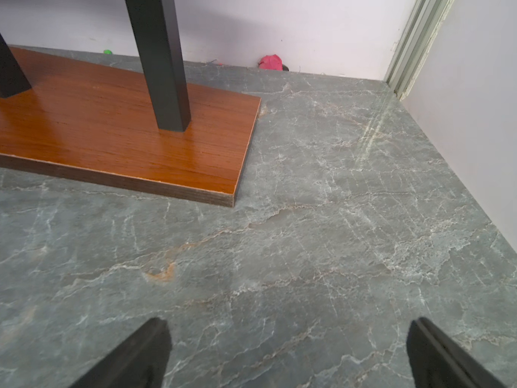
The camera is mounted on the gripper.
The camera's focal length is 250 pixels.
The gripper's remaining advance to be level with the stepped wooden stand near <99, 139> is 16 centimetres.
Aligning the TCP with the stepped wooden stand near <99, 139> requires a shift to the left.
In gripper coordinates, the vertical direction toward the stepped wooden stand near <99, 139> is up.
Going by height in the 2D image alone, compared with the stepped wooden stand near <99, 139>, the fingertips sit lower.
